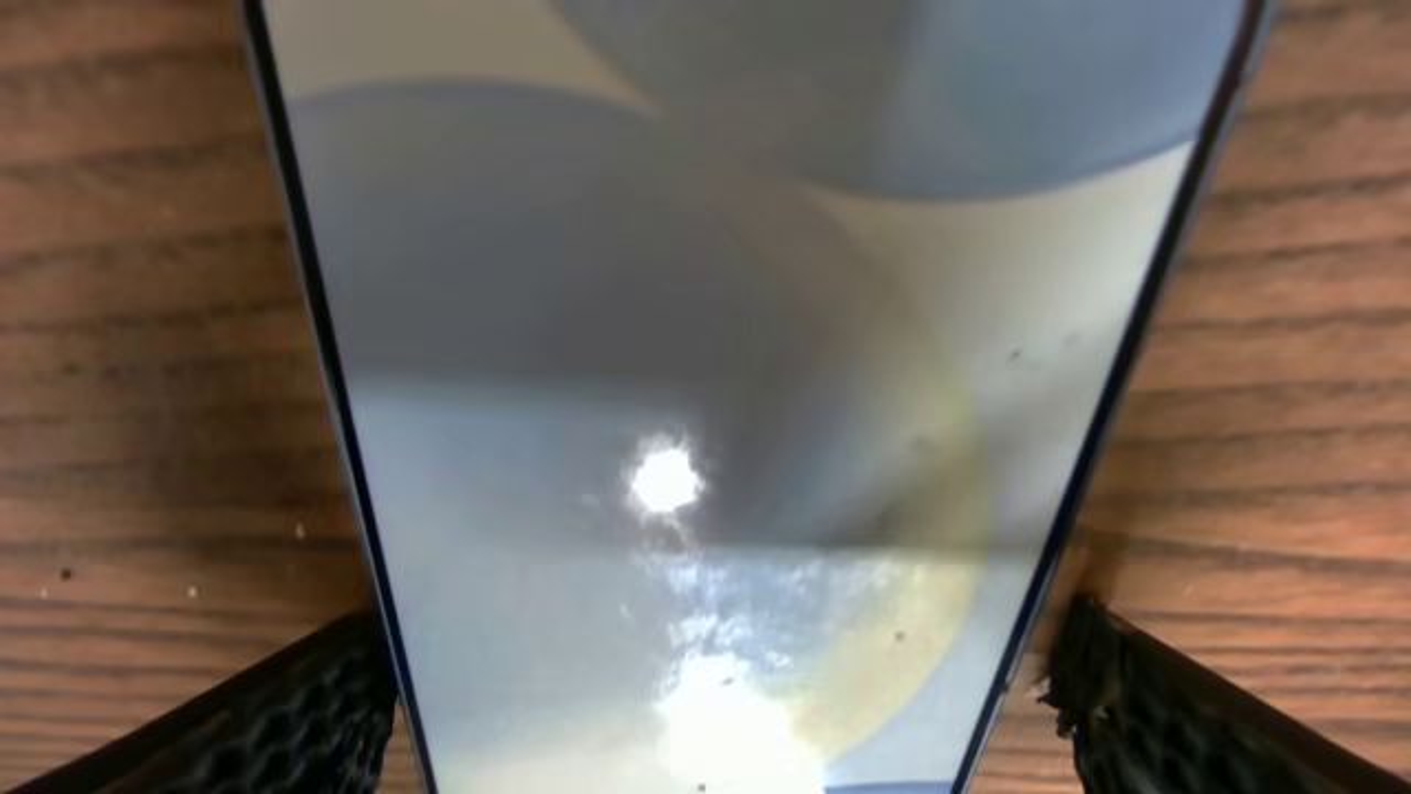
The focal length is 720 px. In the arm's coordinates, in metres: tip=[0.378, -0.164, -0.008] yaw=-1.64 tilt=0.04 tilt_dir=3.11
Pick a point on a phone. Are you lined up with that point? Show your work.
Phone: pixel (737, 245)
Where the gripper would land: (700, 652)
Gap right in the image ≈ 0.003 m
Gap up in the image ≈ 0.055 m
Image right, in the arm's axes = (cos(yaw), sin(yaw)) = (cos(-1.64), sin(-1.64)) = (-0.069, -0.998)
Image up, in the arm's axes = (-sin(yaw), cos(yaw)) = (0.998, -0.069)
Move = gap right * image right + gap up * image up = 0.003 * (-0.069, -0.998) + 0.055 * (0.998, -0.069) = (0.055, -0.007) m
Target = tip + move = (0.378, -0.164) + (0.055, -0.007) = (0.433, -0.171) m
Distance to move = sqrt(0.055^2 + (-0.007)^2) = 0.055 m
Lined up (within 0.02 m)? 0.055 >= 0.02, so no
